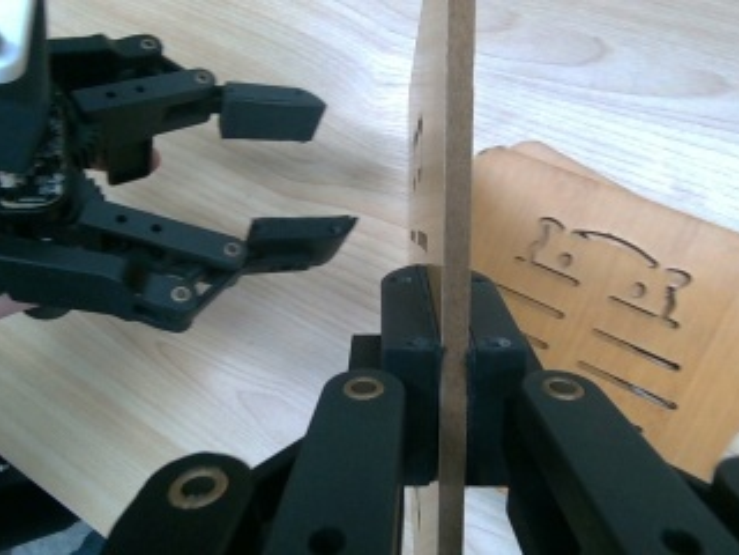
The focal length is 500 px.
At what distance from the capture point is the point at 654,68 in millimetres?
202

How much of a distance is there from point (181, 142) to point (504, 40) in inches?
7.17

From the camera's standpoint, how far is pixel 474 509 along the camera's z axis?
9.23 inches

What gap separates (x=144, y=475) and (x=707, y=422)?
298 mm

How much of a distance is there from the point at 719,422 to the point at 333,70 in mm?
234

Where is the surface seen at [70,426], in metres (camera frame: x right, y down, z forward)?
(-0.190, 0.095, 0.324)

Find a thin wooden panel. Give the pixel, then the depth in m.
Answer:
[444,139], 0.078 m

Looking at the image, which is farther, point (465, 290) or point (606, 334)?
point (606, 334)

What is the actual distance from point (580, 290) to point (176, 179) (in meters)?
0.223

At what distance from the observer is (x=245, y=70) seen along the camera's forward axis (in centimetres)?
27.3

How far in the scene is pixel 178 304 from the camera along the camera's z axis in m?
0.155

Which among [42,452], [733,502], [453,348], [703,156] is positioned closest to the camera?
[733,502]

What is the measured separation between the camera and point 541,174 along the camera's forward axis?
0.695ft

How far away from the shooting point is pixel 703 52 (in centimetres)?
19.6

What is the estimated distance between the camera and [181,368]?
0.291m

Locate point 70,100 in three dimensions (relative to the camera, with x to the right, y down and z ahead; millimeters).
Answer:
(-100, -59, 172)

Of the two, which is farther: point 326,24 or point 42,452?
point 42,452

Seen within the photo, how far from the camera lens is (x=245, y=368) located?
0.904 ft
